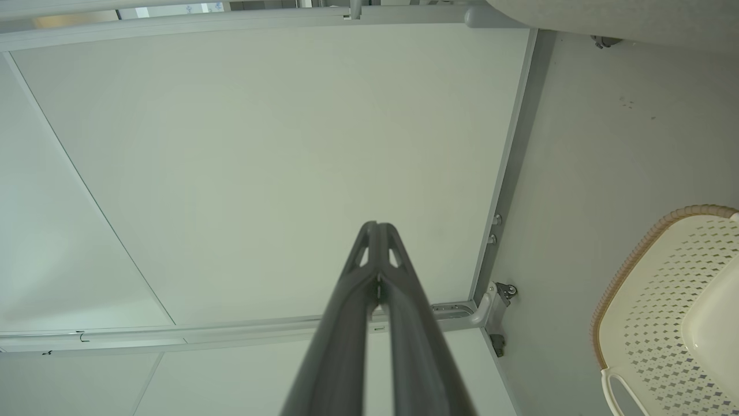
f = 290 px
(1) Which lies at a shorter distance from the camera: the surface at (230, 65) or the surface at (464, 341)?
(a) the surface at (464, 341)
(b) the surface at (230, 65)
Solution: b
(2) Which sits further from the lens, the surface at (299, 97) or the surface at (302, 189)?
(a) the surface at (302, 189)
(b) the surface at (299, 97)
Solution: a
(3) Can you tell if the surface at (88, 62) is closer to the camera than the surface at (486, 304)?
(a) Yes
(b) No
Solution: a
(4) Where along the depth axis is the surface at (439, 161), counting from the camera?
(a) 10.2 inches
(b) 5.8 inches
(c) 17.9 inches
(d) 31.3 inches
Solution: d
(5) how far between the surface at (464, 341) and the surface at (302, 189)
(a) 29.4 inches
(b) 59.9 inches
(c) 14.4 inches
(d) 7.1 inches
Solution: a
